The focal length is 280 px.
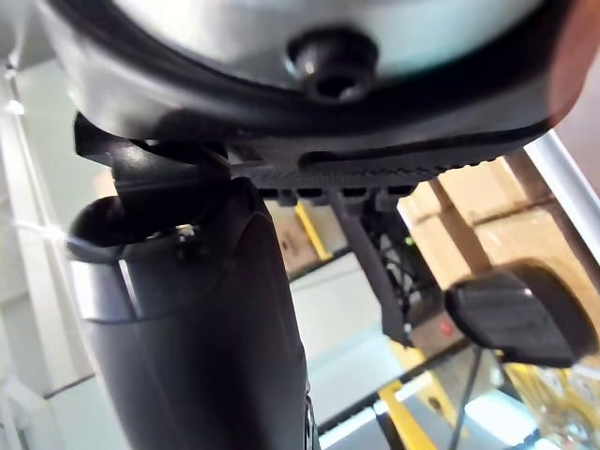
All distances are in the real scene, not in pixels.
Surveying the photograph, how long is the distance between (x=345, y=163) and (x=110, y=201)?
0.05m

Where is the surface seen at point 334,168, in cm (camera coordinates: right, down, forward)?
(0.7, -1.5, 7.2)

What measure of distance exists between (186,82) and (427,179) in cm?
6.9

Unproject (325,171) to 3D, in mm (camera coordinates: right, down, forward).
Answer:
(5, -15, 74)

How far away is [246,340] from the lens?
0.06 meters

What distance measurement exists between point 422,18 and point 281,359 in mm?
78

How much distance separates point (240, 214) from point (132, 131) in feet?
0.09

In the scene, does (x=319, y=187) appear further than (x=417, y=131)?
Yes

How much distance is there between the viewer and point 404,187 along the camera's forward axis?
0.299 ft

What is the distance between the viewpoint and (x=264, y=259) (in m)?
0.07

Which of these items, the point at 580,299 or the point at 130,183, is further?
the point at 580,299

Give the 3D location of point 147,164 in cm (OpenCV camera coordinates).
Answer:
(-3.3, -1.3, 5.8)

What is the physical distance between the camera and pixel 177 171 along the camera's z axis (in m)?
0.06

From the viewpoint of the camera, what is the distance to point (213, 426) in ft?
0.20

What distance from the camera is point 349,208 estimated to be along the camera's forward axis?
10.5cm

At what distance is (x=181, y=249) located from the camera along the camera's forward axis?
0.167ft

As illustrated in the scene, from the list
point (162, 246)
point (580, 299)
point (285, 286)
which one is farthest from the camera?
point (580, 299)

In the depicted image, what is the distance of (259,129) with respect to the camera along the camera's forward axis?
52 millimetres

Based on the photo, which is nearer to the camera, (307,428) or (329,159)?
(329,159)

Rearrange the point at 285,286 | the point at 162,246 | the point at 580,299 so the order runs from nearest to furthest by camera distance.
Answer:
the point at 162,246
the point at 285,286
the point at 580,299

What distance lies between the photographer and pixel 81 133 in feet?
0.20

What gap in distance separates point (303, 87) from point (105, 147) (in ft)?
0.14

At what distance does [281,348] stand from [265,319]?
1.3cm
